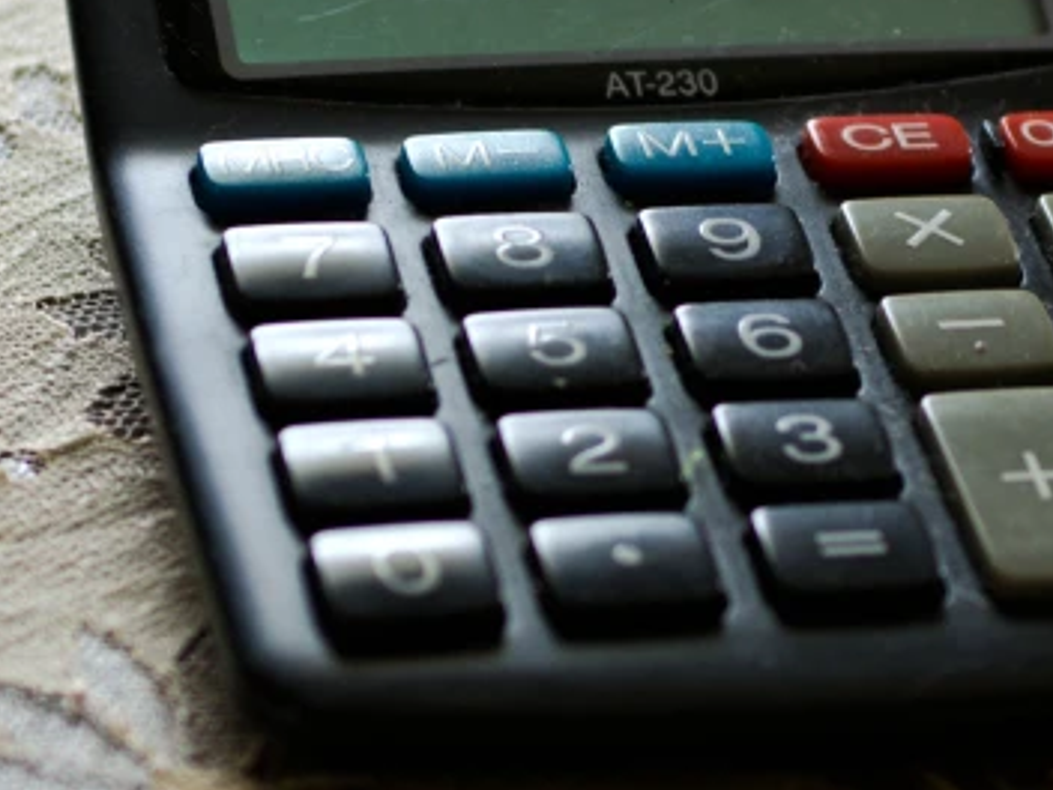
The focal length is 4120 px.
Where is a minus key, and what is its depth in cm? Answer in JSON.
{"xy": [970, 339], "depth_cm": 35.7}
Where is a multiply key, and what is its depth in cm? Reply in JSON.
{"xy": [928, 243], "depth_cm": 36.6}
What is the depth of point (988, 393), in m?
0.35
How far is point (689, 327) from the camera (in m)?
0.35
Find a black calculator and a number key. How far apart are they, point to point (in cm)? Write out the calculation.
Black calculator: pixel (698, 249), depth ≈ 36.0 cm
Number key: pixel (806, 447), depth ≈ 34.4 cm
Difference across the image ≈ 1.9 cm
Depth difference = 36.0 - 34.4 = 1.6 cm
Total distance = √(difference across the image² + depth difference²) = √(1.9² + 1.6²) = 2.5 cm
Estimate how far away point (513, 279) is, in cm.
35.5
